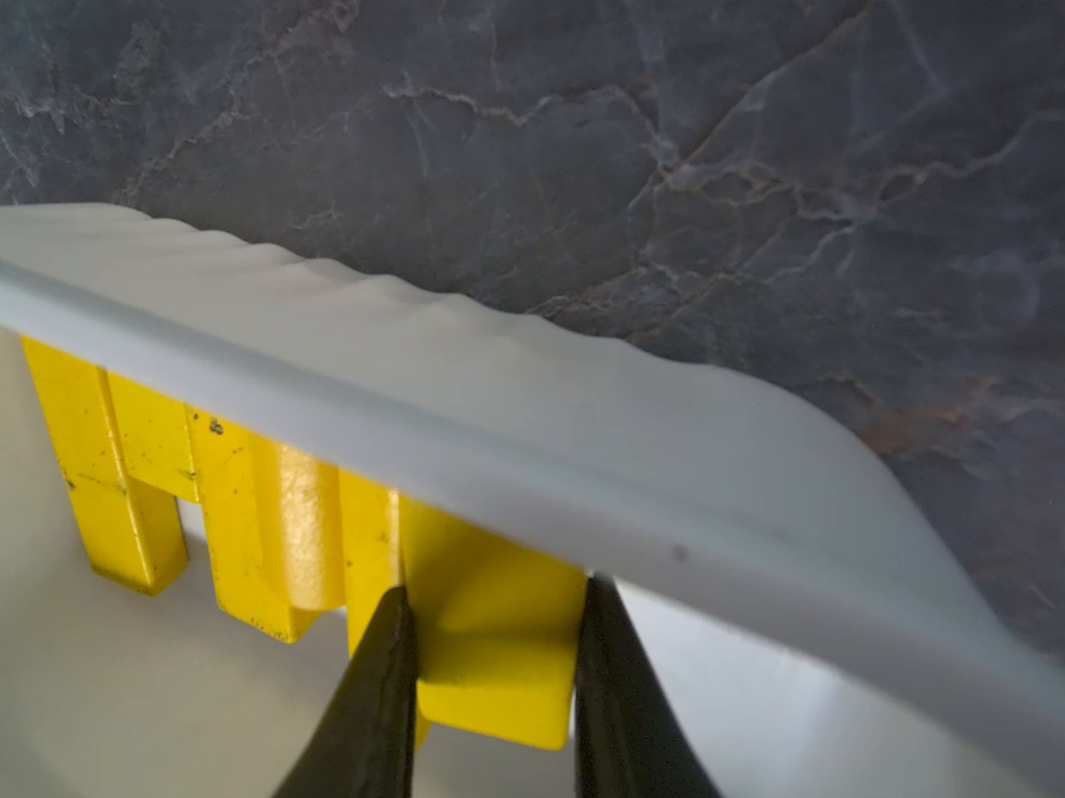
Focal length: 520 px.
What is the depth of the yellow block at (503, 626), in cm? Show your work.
True size ≈ 2.7 cm
Edge pixels: (415, 616), (577, 635)
Apparent size = sqrt((577 - 415)^2 + (635 - 616)^2) = 163 px
Distance = focal length * true size / apparent size = 520 * 2.7 / 163 = 8.6 cm
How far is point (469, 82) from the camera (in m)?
0.099
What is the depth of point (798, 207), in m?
0.084
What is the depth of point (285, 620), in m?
0.142
